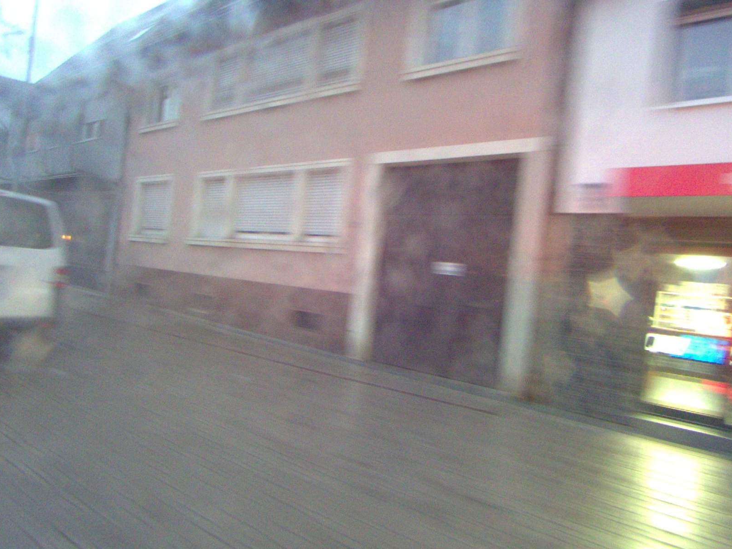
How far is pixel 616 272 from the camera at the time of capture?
19.8 ft

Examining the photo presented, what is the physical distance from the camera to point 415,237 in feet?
26.2

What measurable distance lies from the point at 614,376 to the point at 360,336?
3.95 m

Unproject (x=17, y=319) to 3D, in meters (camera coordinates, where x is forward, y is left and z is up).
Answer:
(5.14, 4.15, -0.51)

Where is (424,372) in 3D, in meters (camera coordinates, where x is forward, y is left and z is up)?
(7.66, -0.98, -1.59)

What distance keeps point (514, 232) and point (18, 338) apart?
7.60 meters

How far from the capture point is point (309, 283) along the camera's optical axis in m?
8.90

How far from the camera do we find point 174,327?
362 inches

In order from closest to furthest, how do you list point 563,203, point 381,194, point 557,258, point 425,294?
1. point 557,258
2. point 563,203
3. point 425,294
4. point 381,194

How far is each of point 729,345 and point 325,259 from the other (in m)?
6.07

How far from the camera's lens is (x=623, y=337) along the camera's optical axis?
234 inches

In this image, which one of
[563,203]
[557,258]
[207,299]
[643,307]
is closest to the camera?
[643,307]

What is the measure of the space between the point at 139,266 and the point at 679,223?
12152mm

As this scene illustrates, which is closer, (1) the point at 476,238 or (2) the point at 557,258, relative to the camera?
(2) the point at 557,258

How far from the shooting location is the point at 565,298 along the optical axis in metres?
6.33

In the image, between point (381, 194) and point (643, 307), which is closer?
point (643, 307)

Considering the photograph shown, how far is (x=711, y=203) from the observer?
5088mm

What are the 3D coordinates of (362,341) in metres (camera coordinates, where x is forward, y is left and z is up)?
(8.19, 0.06, -1.17)

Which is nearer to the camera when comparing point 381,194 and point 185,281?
point 381,194

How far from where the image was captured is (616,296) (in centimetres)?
590

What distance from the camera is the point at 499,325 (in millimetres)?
7046

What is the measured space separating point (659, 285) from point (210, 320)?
8689 mm

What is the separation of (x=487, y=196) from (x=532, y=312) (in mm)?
1908
